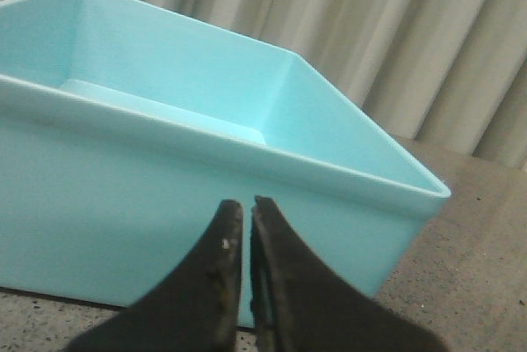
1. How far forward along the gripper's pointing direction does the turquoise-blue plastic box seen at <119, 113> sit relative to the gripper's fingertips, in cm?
About 6.0 centimeters
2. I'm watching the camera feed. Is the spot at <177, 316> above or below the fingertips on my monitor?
Below
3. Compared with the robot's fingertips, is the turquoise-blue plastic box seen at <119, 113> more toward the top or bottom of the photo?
Top
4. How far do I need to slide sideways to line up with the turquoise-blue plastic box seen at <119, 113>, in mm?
47 millimeters left
